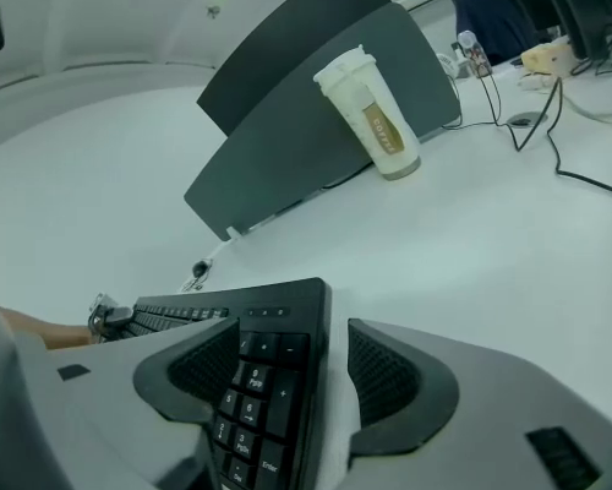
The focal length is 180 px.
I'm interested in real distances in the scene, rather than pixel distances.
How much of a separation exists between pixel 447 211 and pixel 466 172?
7.6cm

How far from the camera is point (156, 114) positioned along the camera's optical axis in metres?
1.312

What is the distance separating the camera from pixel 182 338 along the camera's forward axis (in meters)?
0.074

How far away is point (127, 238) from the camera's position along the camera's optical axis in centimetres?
83.7

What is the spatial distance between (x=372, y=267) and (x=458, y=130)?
1.074 ft

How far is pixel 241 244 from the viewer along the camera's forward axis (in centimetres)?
56.1

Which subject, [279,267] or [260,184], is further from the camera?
[260,184]

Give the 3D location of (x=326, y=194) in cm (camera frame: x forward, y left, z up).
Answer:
(43.0, -4.9, 12.1)

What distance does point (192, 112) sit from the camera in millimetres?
1714

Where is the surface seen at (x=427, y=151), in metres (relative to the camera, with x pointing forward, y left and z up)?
(0.272, -0.220, 0.162)

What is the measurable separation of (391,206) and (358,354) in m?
0.192

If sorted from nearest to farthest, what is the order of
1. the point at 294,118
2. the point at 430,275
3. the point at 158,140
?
the point at 430,275
the point at 294,118
the point at 158,140

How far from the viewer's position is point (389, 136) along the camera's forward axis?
0.210 m

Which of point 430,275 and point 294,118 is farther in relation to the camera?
point 294,118

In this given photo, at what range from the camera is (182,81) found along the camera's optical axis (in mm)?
1818

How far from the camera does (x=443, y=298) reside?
11.2 cm

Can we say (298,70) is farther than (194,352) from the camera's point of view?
Yes

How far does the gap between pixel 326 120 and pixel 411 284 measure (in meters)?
0.337

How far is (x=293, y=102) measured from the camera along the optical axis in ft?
1.009

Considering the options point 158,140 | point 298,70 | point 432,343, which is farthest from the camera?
point 158,140

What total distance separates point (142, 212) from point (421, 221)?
57.04 inches

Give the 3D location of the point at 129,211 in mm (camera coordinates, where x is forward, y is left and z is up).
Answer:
(893, 1141, 190)

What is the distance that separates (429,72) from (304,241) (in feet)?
1.234
